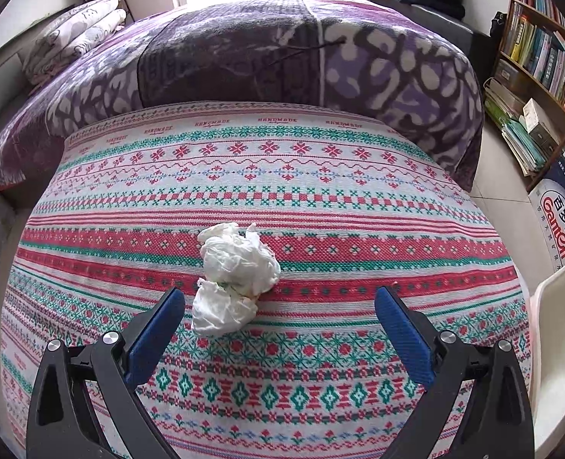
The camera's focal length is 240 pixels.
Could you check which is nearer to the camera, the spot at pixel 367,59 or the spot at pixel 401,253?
Between the spot at pixel 367,59 and the spot at pixel 401,253, the one that comes first in depth is the spot at pixel 401,253.
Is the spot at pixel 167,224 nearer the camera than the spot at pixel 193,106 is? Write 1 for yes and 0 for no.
1
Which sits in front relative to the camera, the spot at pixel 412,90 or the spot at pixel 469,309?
Between the spot at pixel 469,309 and the spot at pixel 412,90, the nearer to the camera turns out to be the spot at pixel 469,309.
